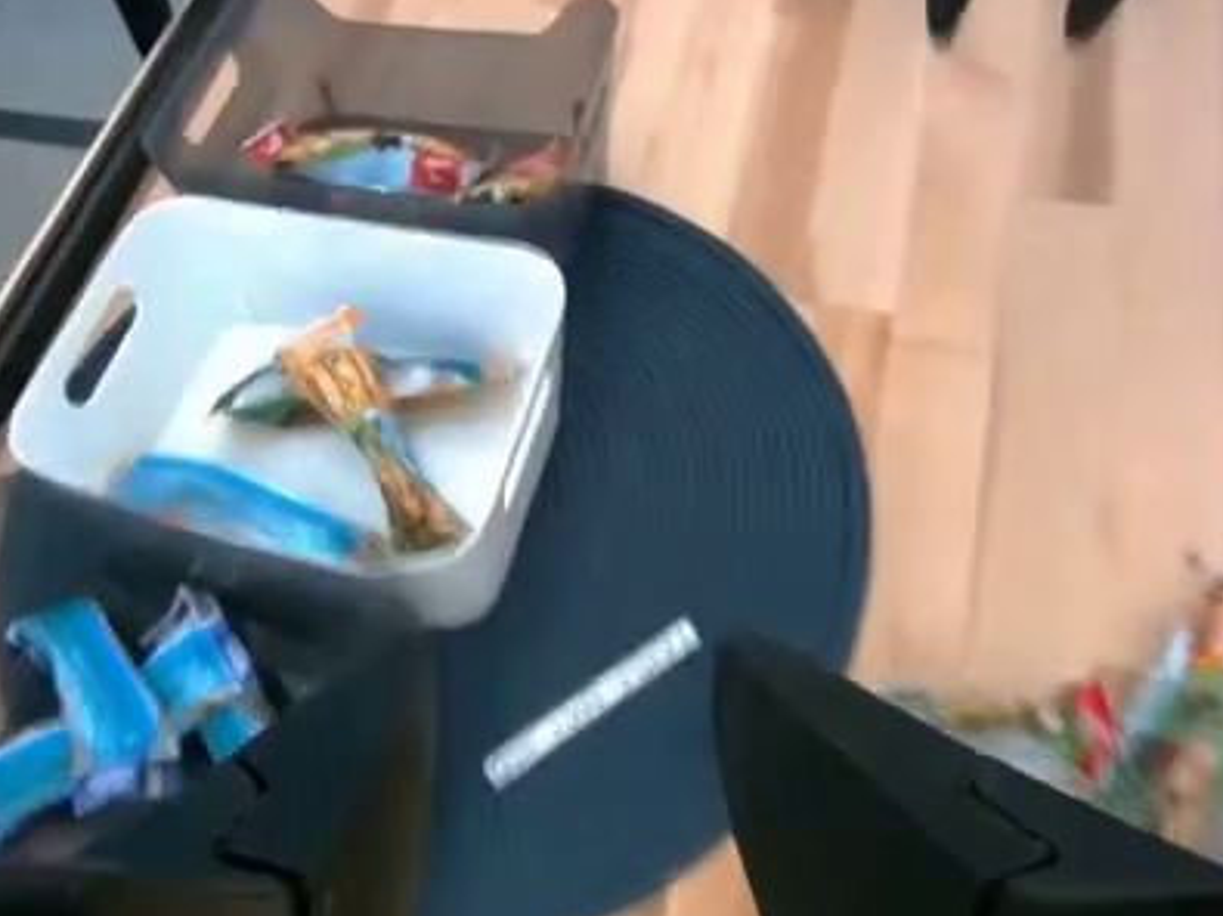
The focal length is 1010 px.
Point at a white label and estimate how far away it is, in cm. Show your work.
Pixel: (648, 663)
Opposite edges: (487, 777), (696, 628)
Apparent span = sqrt((696 - 487)^2 + (777 - 628)^2) = 257 px
Real span ≈ 9.9 cm
Distance from the camera = focal length * real span / apparent span = 1010 * 9.9 / 257 = 38.9 cm
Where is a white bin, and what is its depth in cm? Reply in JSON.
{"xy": [236, 267], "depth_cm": 45.7}
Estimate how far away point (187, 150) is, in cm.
46.4
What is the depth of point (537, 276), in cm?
39.0
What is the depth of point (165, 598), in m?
0.420
